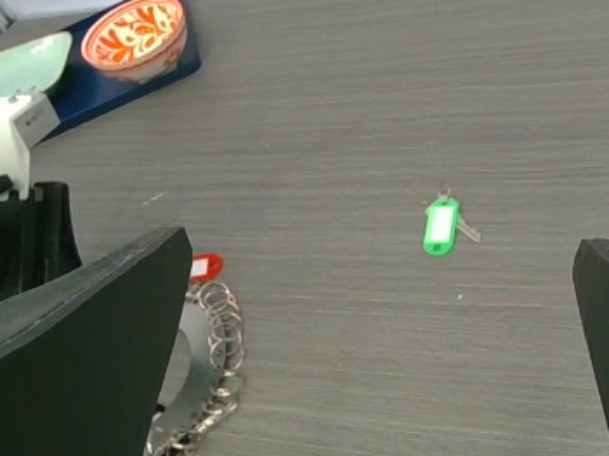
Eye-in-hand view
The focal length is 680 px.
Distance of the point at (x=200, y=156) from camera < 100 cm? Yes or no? Yes.
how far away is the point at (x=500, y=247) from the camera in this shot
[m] 0.460 m.
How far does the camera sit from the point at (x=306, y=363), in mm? 463 mm.
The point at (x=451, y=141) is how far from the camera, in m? 0.538 m.
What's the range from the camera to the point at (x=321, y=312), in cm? 48.3 cm.
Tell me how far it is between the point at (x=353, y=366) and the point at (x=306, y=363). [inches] 1.3 in.
